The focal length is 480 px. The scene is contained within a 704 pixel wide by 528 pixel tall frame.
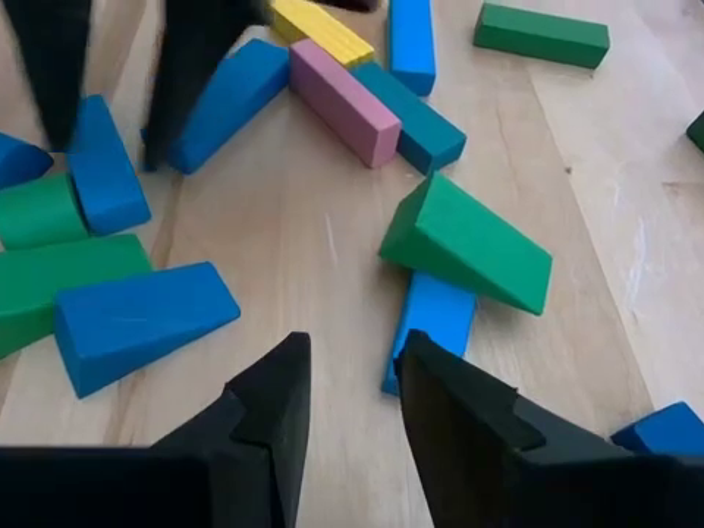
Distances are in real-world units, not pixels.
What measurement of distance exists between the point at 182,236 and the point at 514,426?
0.169 meters

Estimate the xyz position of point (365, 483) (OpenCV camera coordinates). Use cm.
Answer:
(0.4, 7.2, 15.7)

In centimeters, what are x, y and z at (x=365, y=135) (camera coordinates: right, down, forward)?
(0.6, -6.0, 22.3)

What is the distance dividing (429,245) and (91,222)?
13.5 cm

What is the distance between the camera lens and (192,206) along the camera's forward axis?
0.689 ft

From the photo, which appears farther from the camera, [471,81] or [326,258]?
[471,81]

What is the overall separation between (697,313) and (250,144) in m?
0.212

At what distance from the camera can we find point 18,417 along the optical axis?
15.3 centimetres

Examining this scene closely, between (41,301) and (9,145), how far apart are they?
0.082 meters

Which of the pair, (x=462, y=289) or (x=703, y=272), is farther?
(x=703, y=272)

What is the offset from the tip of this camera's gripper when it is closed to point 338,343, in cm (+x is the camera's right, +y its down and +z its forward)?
(-0.7, 1.1, 7.3)

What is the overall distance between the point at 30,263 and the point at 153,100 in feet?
0.247

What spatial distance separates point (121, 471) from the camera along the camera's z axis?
0.108ft

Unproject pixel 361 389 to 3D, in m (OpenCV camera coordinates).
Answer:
(0.003, 0.046, 0.174)

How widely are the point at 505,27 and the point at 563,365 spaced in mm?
206

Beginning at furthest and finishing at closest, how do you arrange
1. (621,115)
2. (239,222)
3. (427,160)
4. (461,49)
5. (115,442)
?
(461,49) → (621,115) → (427,160) → (239,222) → (115,442)

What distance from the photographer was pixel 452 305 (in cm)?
18.0

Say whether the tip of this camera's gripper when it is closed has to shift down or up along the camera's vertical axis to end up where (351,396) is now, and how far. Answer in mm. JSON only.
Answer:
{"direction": "down", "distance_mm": 28}

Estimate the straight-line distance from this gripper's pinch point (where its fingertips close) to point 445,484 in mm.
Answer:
38

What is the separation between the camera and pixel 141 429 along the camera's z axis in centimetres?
15.6

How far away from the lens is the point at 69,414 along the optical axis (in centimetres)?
15.6

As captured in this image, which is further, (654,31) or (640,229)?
(654,31)

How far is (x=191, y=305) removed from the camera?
0.574 feet

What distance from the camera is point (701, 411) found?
185mm

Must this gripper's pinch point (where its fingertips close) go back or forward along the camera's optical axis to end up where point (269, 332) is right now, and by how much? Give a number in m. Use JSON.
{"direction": "forward", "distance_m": 0.072}

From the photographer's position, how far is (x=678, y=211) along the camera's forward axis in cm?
23.9

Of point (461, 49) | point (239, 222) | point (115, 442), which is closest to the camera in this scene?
point (115, 442)
